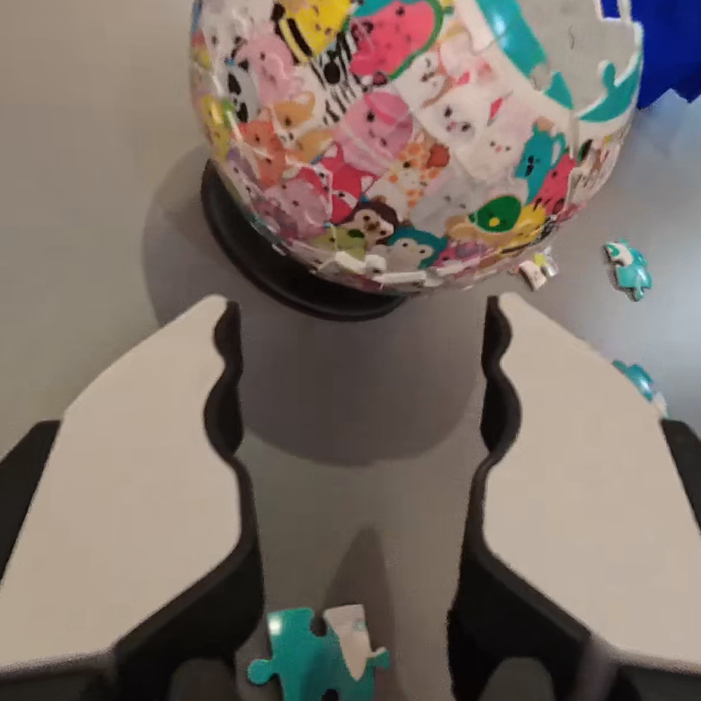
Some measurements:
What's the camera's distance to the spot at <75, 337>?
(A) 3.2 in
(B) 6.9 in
(B)
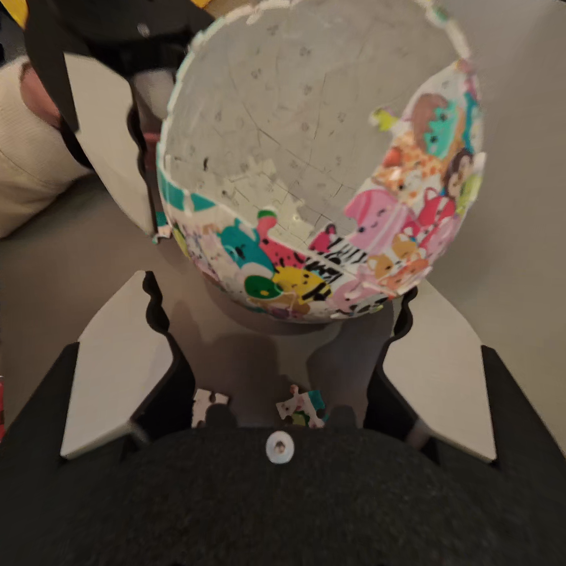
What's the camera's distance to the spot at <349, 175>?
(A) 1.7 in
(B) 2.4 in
(B)
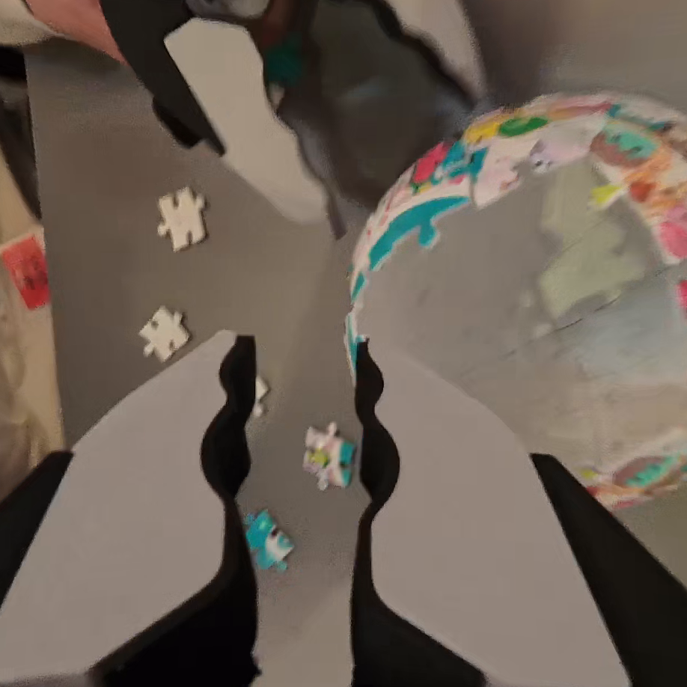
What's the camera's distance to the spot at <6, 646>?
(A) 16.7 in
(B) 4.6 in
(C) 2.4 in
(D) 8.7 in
(C)
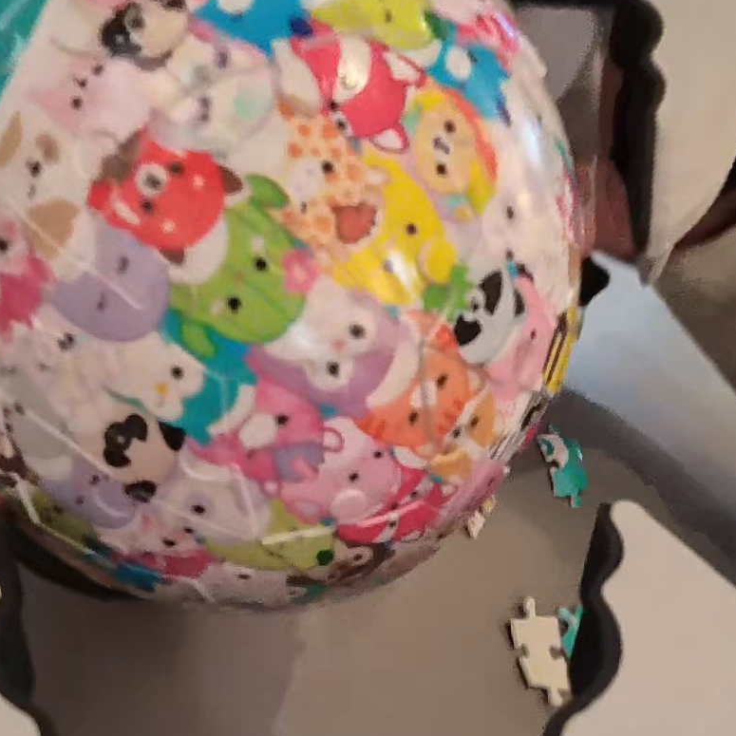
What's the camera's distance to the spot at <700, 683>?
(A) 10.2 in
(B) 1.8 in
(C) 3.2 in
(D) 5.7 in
(C)
